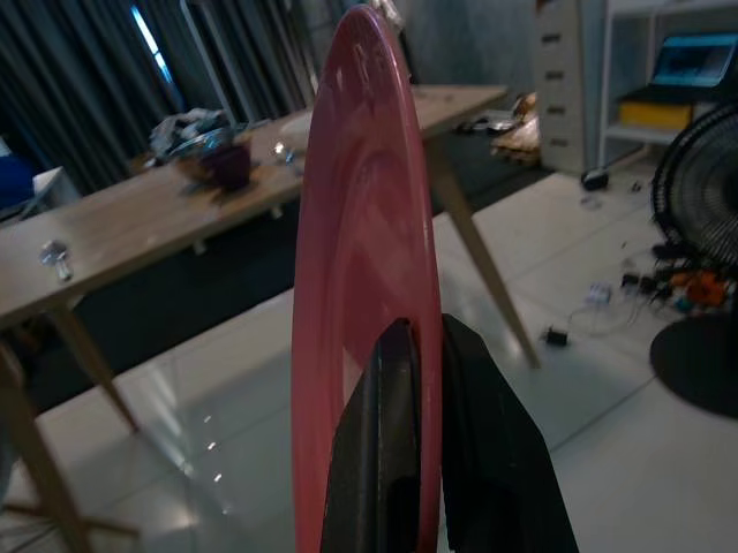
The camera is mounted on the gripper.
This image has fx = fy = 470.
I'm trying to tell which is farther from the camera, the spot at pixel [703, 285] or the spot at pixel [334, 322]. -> The spot at pixel [703, 285].
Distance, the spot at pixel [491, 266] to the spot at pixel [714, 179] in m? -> 0.431 m.
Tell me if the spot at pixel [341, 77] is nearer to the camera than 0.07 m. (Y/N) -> N.
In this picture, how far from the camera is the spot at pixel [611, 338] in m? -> 1.201 m.
